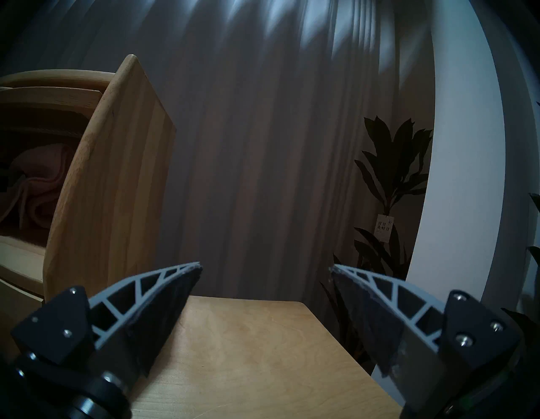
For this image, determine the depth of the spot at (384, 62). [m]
Approximately 1.416 m.
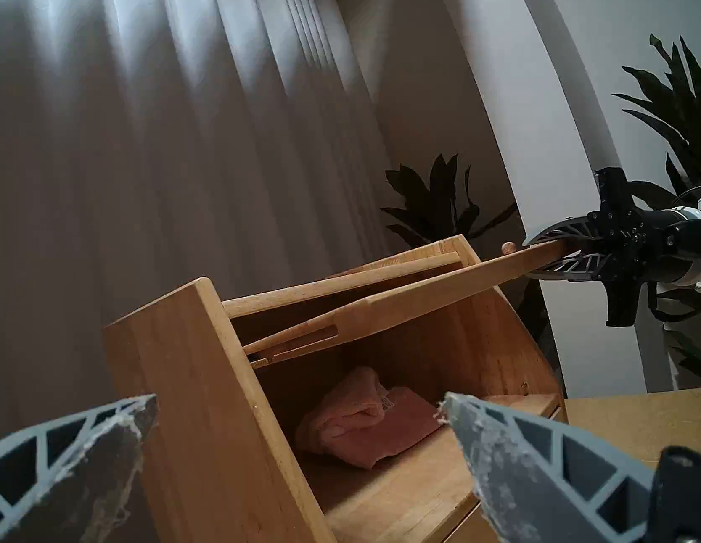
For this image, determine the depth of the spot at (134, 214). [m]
Approximately 1.143 m.
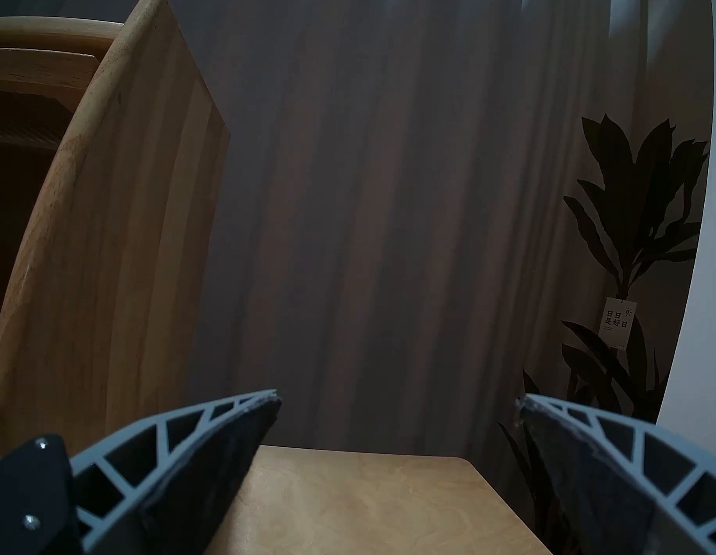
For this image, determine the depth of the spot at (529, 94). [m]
Approximately 1.205 m.
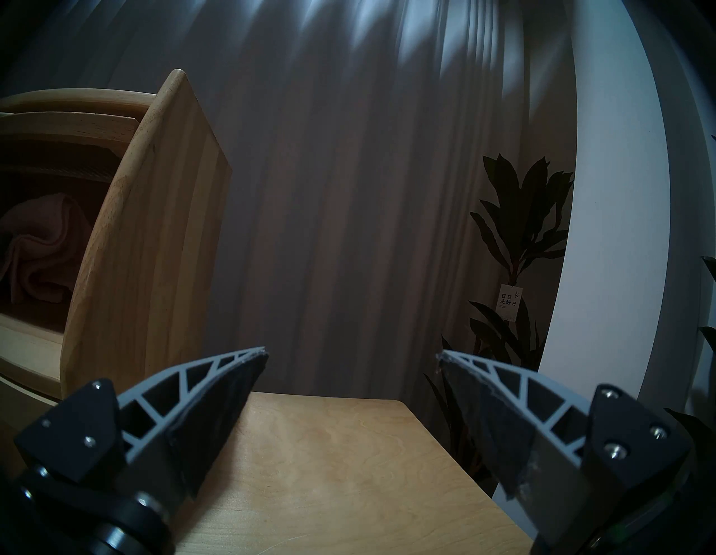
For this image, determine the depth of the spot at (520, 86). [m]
Approximately 1.452 m.
